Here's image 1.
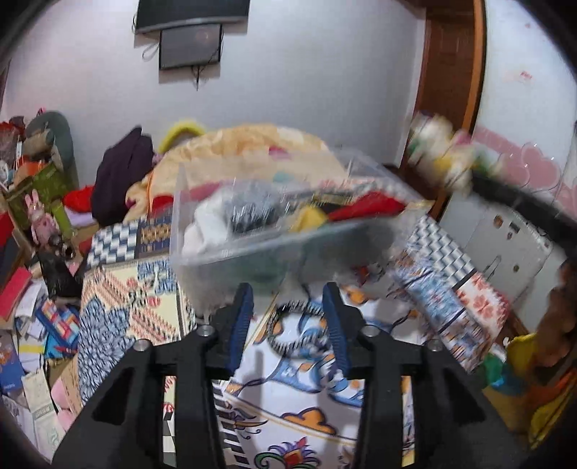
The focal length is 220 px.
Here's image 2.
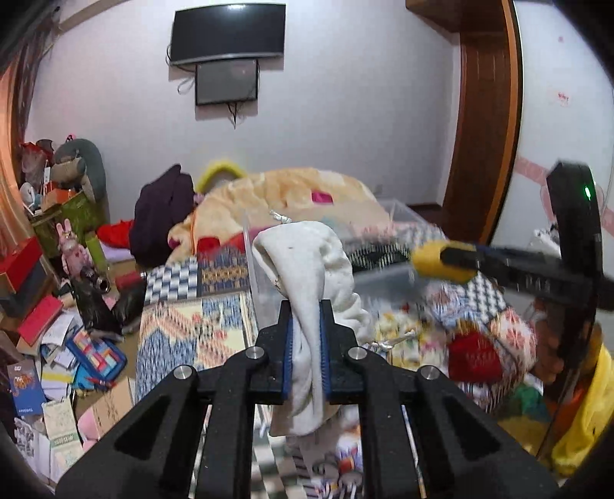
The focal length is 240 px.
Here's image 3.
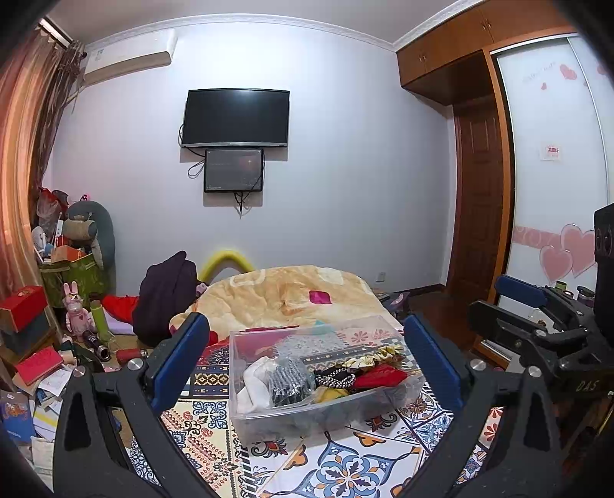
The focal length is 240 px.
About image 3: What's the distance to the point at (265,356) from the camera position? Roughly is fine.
1 ft
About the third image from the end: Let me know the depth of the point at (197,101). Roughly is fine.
4 ft
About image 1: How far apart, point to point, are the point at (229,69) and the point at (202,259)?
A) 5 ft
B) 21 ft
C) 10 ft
A
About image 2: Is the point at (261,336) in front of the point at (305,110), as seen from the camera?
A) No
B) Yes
B
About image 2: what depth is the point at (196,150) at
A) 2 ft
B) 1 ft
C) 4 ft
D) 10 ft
C
